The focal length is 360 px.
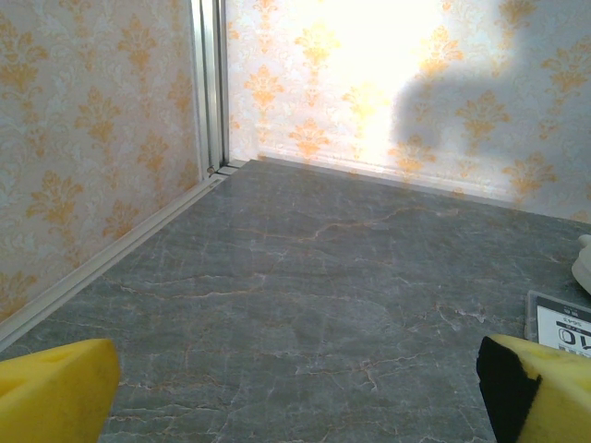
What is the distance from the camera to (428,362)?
239 mm

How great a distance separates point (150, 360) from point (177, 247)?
125 millimetres

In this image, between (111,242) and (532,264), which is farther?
(111,242)

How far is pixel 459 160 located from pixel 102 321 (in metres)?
0.434

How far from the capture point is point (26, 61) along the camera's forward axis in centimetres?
28.5

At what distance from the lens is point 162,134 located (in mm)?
461

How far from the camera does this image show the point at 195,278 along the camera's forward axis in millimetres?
301

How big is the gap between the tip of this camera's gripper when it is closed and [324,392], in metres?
0.142

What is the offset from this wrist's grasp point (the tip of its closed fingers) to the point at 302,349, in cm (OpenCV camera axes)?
(0.6, 5.1, 15.0)

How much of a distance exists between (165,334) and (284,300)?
9.0 cm

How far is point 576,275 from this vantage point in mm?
309

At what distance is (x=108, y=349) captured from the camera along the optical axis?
3.61 inches

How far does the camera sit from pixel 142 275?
0.300 m

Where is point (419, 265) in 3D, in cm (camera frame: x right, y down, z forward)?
(11.8, 3.9, 33.3)

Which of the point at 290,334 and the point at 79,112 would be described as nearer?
the point at 290,334

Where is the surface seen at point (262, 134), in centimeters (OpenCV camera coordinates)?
(-4.2, -13.2, 54.2)

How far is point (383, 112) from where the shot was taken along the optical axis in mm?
470

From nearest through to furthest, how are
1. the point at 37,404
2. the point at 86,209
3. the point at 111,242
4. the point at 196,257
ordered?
the point at 37,404 < the point at 196,257 < the point at 86,209 < the point at 111,242

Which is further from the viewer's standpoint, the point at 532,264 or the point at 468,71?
the point at 468,71

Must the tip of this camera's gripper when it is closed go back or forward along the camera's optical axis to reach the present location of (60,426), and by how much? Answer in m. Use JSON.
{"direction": "back", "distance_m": 0.019}

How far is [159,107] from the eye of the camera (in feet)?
1.459

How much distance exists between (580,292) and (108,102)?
1.564 feet

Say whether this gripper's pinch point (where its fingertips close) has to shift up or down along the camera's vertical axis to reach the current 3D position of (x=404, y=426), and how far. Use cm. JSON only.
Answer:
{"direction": "down", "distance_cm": 7.9}

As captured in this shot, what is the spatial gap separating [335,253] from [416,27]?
0.284 metres

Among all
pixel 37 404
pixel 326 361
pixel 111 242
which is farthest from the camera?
pixel 111 242

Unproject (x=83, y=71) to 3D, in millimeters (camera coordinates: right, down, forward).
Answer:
(-193, -141, 335)

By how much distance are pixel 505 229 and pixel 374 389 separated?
0.898 ft
